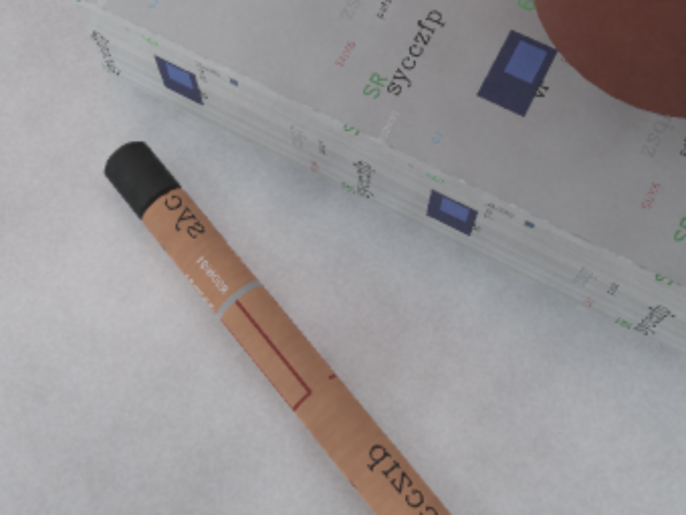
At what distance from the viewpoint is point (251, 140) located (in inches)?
8.18

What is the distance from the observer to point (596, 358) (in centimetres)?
19.8

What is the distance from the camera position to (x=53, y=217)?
0.674 feet

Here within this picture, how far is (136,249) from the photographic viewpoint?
0.668ft

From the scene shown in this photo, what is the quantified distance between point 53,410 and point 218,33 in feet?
0.228

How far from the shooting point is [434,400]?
19.6 cm

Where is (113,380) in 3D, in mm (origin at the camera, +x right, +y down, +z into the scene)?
(-39, 21, 197)

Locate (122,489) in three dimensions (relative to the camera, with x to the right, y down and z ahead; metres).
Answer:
(-0.037, 0.038, 0.192)

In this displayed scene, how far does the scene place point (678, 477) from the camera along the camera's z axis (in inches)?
7.59

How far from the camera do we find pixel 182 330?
7.85 inches

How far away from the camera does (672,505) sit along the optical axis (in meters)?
0.191
